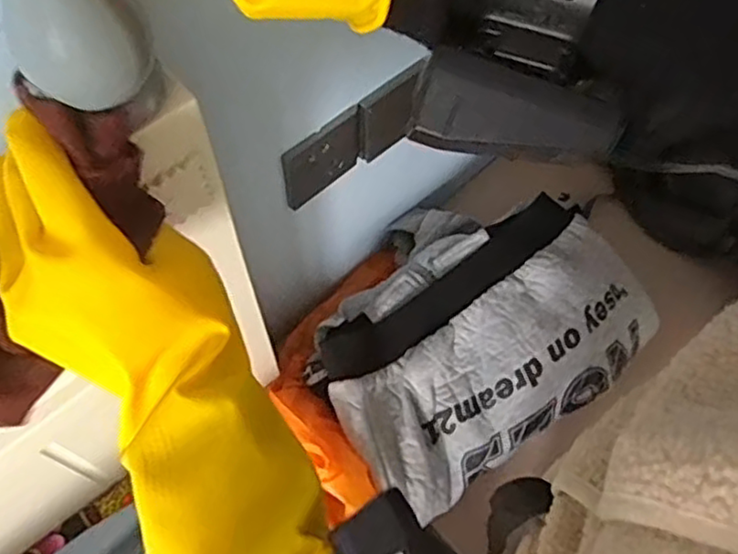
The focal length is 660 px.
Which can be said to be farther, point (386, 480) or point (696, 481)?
point (386, 480)

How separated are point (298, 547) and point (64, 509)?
1.640ft

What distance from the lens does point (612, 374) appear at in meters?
0.754

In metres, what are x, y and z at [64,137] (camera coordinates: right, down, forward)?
(-0.146, -0.068, 0.317)

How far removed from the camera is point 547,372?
73.9cm

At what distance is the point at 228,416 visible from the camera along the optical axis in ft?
1.000

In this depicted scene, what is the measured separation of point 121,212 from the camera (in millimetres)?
319

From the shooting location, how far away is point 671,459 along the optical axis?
225 millimetres

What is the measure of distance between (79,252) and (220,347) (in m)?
0.078

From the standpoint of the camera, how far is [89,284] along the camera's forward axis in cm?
29.7

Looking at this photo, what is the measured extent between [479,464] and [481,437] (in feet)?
0.098

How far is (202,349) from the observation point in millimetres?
319

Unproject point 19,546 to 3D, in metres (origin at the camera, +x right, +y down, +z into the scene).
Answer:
(-0.341, 0.261, 0.676)

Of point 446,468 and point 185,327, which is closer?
point 185,327

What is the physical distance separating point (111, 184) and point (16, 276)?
61 mm

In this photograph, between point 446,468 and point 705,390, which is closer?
point 705,390

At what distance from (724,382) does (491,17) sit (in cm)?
16.5

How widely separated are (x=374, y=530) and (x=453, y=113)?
0.172m

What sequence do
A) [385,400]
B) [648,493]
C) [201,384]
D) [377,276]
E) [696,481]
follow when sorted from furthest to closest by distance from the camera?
[377,276], [385,400], [201,384], [648,493], [696,481]

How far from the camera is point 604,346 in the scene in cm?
75.5

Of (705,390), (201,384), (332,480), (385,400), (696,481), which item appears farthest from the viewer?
(385,400)

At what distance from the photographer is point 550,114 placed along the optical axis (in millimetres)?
219

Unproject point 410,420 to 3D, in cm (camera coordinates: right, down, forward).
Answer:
(4.6, 15.3, 72.7)
